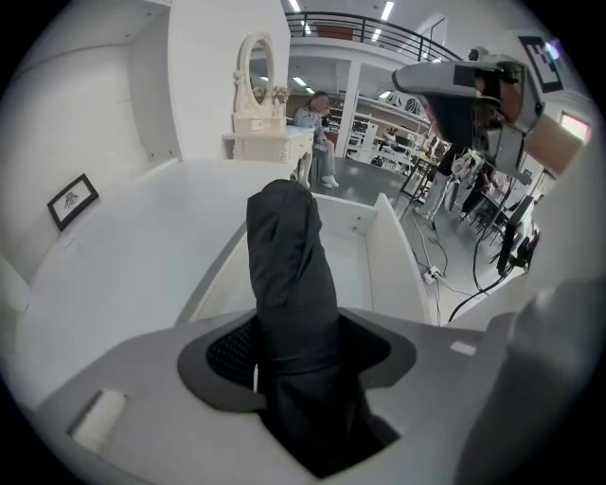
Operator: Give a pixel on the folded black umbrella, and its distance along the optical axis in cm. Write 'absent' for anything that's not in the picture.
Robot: (285, 257), 9.5 cm
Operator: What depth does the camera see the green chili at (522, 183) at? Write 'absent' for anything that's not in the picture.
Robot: absent
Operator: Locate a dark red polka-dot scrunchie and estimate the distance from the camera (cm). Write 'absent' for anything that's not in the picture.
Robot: absent
